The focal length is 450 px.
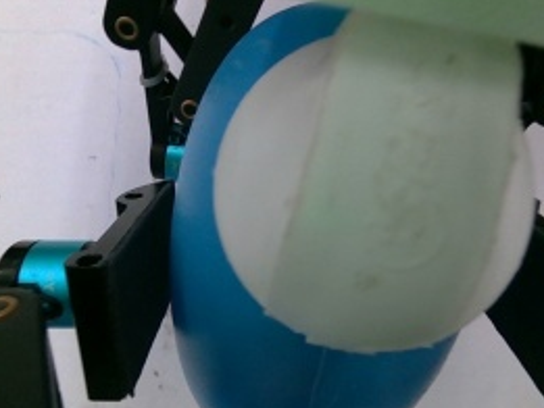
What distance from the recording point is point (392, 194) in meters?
0.054

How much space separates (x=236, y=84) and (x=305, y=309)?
0.040 meters

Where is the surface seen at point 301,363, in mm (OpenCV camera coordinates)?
(6, 33, 94)

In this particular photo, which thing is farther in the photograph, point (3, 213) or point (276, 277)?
point (3, 213)

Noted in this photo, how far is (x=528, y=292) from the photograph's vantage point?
0.305 feet

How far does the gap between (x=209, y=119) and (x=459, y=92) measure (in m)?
0.042

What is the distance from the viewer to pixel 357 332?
0.205 ft

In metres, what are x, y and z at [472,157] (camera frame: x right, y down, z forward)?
(0.029, -0.007, 0.064)

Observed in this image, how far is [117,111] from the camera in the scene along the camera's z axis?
0.275 metres

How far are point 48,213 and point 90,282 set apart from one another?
21.8 cm

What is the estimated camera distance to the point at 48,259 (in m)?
0.083

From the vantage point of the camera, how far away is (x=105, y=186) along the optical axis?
0.882 feet

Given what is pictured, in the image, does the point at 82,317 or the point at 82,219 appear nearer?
the point at 82,317

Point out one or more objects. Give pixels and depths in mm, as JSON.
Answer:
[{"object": "white cap", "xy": [372, 192], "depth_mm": 54}]

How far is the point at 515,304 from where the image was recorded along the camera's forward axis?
0.323 ft

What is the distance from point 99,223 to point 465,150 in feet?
0.789

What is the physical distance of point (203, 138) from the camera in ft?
0.268
